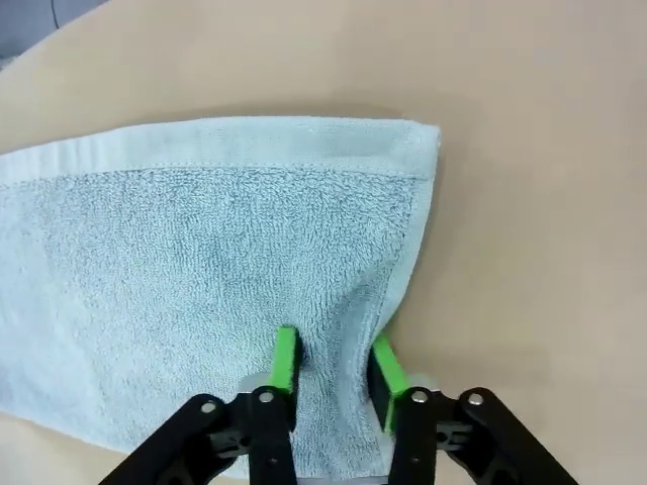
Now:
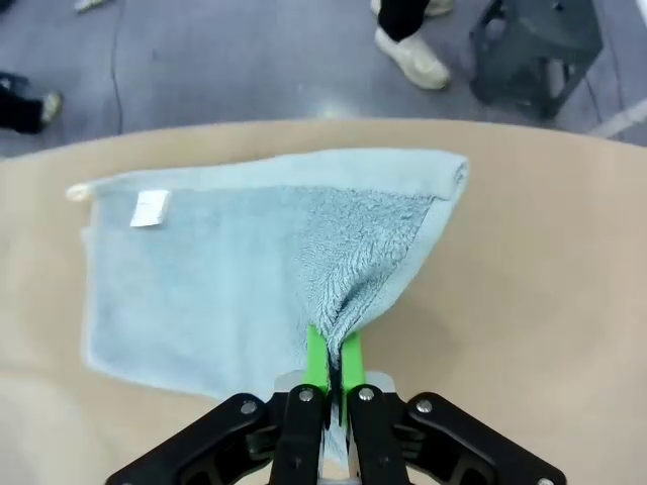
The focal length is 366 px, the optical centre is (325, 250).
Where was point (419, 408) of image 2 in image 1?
on the gripper
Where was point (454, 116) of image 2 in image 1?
out of view
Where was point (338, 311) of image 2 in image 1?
moved
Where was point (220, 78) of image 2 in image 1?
out of view
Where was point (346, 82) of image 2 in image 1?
out of view
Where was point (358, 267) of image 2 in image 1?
moved
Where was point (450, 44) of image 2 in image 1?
out of view
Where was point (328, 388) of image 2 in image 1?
on the gripper
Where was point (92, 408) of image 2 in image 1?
[74, 452]
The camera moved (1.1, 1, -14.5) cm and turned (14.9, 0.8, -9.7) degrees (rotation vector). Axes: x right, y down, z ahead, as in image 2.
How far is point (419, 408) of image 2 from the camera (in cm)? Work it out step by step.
In image 1: it moves with the camera, so can't triangulate
Estimated depth ≈ 9.4 cm
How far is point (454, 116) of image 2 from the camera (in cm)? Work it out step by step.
In image 1: out of view, so can't triangulate
Estimated depth ≈ 111.6 cm
